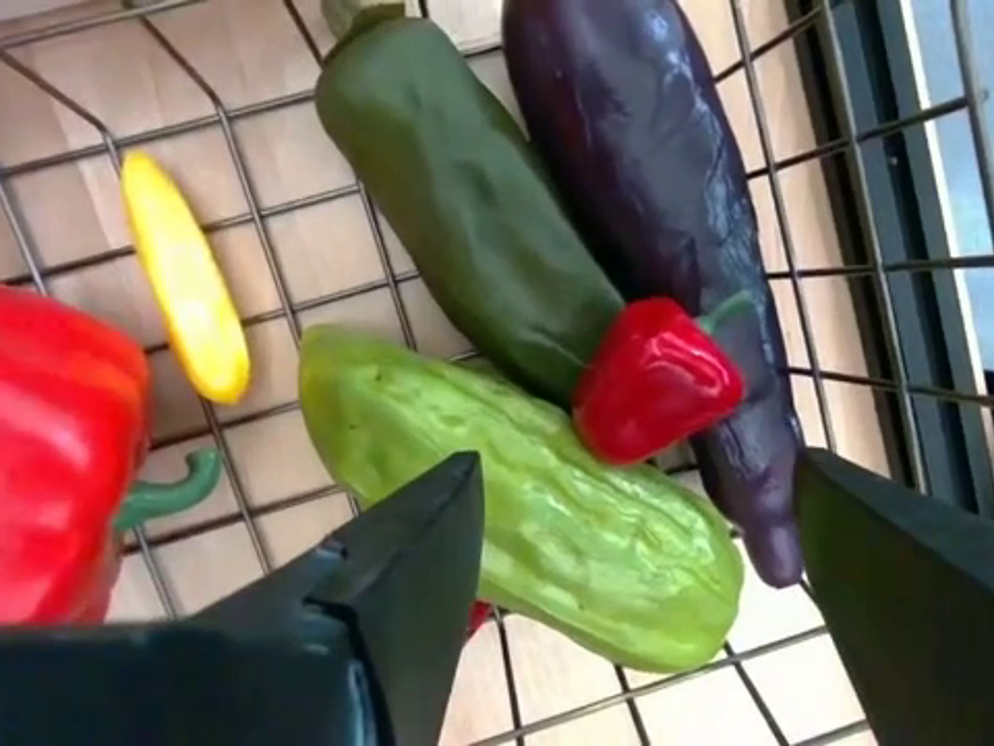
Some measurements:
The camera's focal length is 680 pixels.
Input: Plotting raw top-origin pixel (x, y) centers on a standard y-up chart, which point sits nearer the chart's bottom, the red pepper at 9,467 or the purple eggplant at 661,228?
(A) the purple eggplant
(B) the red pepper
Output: (A)
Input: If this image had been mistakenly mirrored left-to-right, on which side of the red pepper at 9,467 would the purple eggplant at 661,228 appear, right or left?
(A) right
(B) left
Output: (B)
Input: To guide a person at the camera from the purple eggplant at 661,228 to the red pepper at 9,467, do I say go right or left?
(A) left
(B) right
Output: (A)
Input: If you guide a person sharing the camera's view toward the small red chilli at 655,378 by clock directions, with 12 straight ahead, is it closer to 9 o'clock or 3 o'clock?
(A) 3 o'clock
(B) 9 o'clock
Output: (A)
